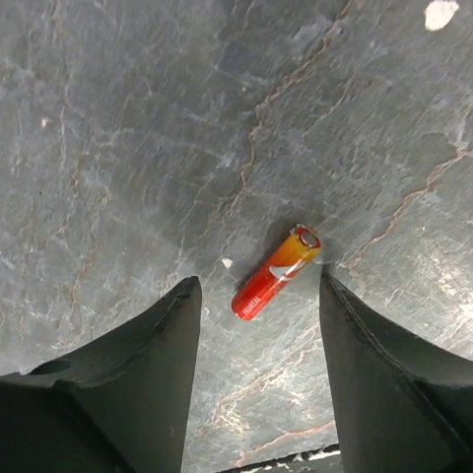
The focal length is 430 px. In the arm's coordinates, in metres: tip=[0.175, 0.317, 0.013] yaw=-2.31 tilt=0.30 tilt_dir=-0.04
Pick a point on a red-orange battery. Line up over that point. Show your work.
Red-orange battery: pixel (299, 248)
Where the gripper would land: (260, 285)
Offset right in the picture ≈ 0.013 m
Offset up in the picture ≈ 0.019 m
Picture right, in the arm's axes = (cos(yaw), sin(yaw)) = (cos(-2.31), sin(-2.31)) = (-0.674, -0.739)
Picture up, in the arm's axes = (-sin(yaw), cos(yaw)) = (0.739, -0.674)
Move = offset right × picture right + offset up × picture up = 0.013 × (-0.674, -0.739) + 0.019 × (0.739, -0.674) = (0.005, -0.022) m
Target = tip + move = (0.175, 0.317) + (0.005, -0.022) = (0.180, 0.295) m
Distance to move = √(0.005² + (-0.022)²) = 0.023 m
Lined up before the move (within 0.02 m)? 0.023 ≥ 0.02, so no
